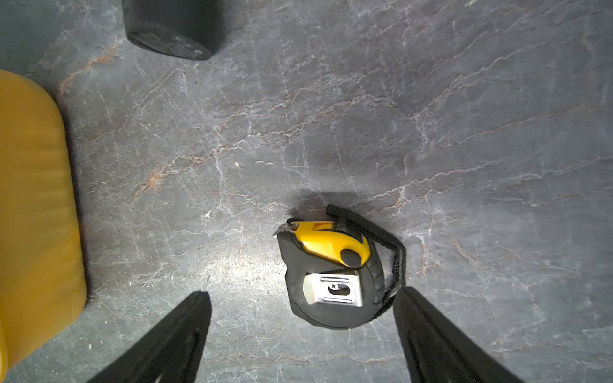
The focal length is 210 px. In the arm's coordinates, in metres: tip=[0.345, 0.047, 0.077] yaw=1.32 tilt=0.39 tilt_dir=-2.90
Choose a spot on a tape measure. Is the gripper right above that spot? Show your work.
Tape measure: at (339, 296)
Where the gripper would land: (314, 267)
Error right in the picture ≈ 0.015 m
Error up in the picture ≈ -0.015 m
Picture right, in the arm's axes = (cos(yaw), sin(yaw)) = (cos(1.32), sin(1.32)) = (0.248, 0.969)
Picture up, in the arm's axes = (-sin(yaw), cos(yaw)) = (-0.969, 0.248)
Move = error right · picture right + error up · picture up = 0.015 · (0.248, 0.969) + (-0.015) · (-0.969, 0.248) = (0.018, 0.011) m
New position = tip + move = (0.345, 0.047) + (0.018, 0.011) = (0.363, 0.058) m
Distance to move = √(0.018² + 0.011²) = 0.021 m
Lined up (within 0.02 m)? 0.021 ≥ 0.02, so no
